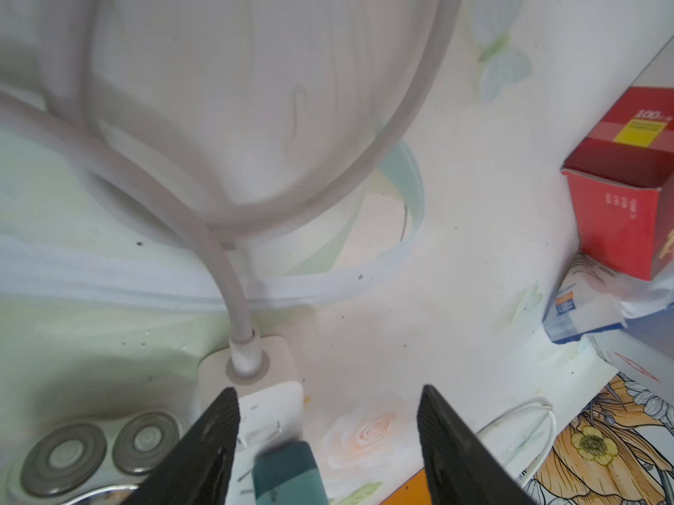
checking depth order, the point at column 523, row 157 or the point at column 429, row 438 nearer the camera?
The point at column 429, row 438 is closest.
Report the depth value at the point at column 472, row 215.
16.0 cm, roughly.
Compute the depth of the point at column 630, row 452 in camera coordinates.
Maybe 53.9 cm.
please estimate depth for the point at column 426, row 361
21.2 cm.
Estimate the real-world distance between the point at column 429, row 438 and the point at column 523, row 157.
approx 14.4 cm
